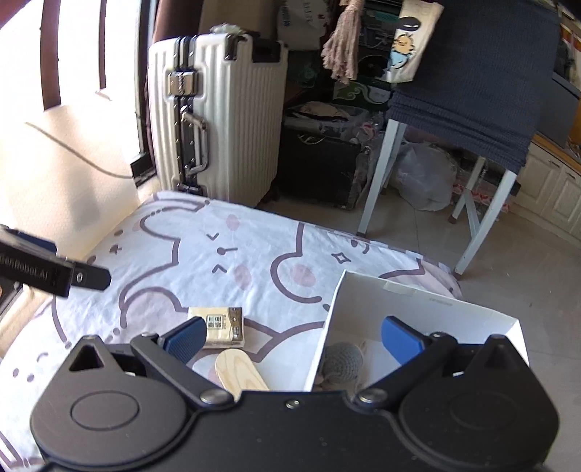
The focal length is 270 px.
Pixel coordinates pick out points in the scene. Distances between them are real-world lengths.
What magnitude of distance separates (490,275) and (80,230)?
116.5 cm

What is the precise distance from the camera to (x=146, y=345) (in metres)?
0.073

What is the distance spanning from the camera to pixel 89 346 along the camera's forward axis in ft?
0.215

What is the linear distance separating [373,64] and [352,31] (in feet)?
2.650

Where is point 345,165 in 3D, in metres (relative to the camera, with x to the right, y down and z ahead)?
(0.155, -0.271, 0.805)

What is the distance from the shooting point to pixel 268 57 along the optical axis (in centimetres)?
51.7

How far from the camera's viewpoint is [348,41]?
355 millimetres

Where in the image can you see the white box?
(418, 294)

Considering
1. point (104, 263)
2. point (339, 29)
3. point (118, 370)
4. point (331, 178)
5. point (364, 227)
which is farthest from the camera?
point (331, 178)

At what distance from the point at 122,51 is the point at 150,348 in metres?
0.749

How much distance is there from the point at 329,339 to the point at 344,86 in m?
1.122

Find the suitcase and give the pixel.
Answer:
[214,116]

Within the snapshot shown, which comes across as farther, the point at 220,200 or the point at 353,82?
the point at 353,82

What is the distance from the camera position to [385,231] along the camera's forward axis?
2.836 feet

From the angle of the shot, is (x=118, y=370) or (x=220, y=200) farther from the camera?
(x=220, y=200)

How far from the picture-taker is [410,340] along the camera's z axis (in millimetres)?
94

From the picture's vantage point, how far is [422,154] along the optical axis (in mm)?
947

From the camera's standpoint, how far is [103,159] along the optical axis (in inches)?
17.57

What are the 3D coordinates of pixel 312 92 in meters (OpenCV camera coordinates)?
(0.078, -0.747, 1.111)
